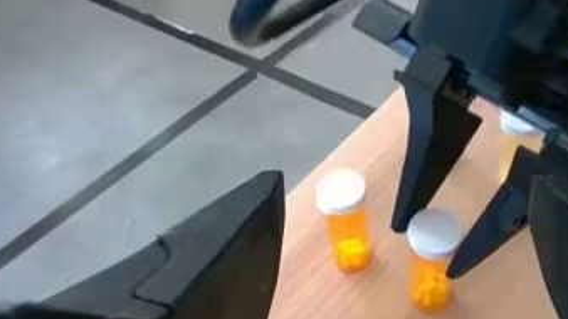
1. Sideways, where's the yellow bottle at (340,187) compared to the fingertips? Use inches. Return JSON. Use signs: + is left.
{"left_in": 1.0}
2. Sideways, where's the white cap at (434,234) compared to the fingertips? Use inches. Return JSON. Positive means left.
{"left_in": -0.8}
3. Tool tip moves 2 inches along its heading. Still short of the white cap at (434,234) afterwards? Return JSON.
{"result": true}
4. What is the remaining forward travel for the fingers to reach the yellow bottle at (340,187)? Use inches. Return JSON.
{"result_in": 6.4}
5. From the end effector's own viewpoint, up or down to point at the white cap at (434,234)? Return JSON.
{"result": "down"}
